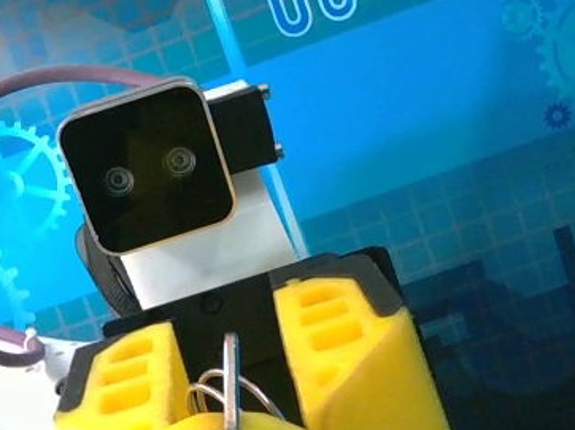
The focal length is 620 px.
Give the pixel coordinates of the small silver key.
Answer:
(229, 376)

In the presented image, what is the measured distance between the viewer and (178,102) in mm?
172

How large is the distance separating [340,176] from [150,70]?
258mm

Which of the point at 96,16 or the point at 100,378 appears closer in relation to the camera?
the point at 100,378

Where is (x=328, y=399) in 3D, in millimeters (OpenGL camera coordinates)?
(6, -30, -103)

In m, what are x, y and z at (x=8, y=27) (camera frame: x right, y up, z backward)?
(-0.334, 0.225, -0.713)

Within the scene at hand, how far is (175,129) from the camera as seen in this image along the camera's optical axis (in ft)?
0.570

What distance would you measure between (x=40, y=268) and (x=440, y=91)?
52.3cm

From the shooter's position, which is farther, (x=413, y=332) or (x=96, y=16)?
(x=96, y=16)

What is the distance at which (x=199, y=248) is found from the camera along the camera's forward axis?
239 millimetres

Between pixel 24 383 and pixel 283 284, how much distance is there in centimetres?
23.7

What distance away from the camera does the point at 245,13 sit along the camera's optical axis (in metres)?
0.724

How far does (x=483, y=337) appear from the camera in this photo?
76.5 cm

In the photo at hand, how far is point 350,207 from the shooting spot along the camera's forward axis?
746 mm

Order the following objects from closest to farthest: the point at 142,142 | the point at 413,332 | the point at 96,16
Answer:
the point at 413,332
the point at 142,142
the point at 96,16

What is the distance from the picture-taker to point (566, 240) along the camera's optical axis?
0.762 metres

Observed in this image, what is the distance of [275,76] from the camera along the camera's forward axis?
73.1cm
